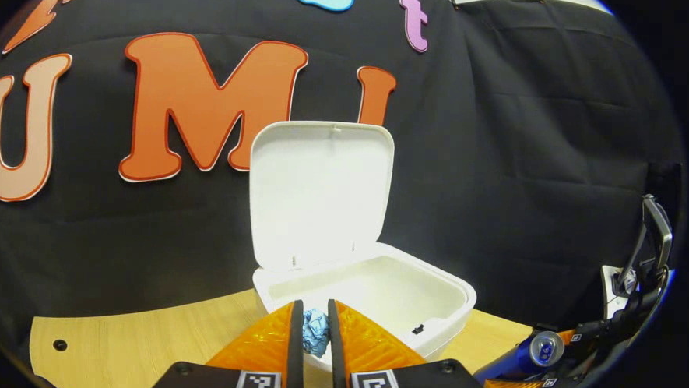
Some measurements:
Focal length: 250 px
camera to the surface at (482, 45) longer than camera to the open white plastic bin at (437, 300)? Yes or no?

yes

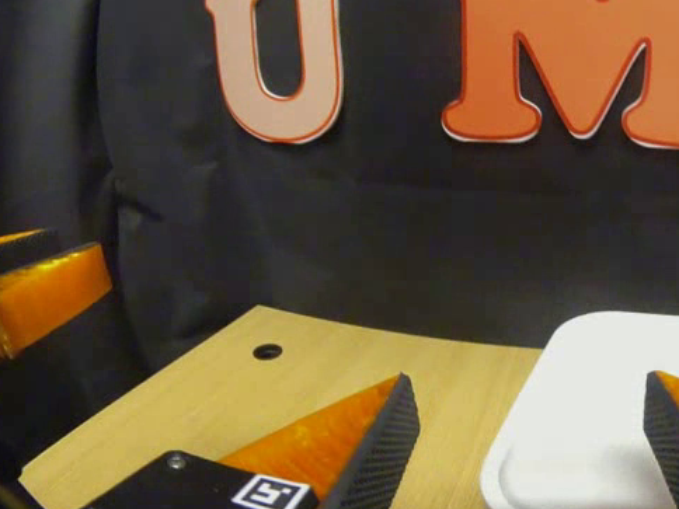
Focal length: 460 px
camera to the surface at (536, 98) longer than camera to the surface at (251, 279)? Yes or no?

no

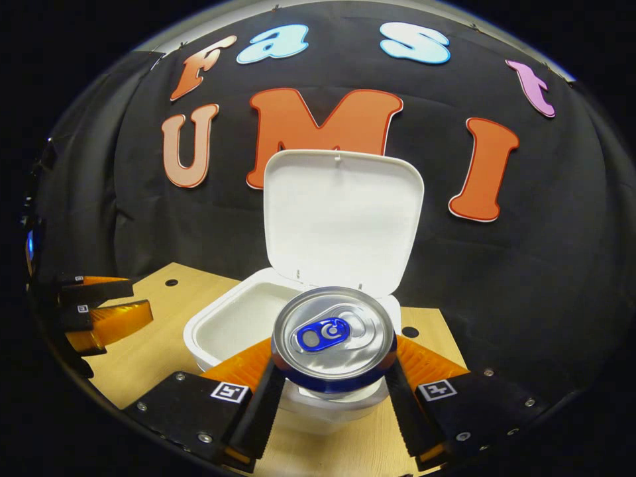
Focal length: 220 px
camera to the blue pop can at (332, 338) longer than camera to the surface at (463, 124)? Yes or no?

no

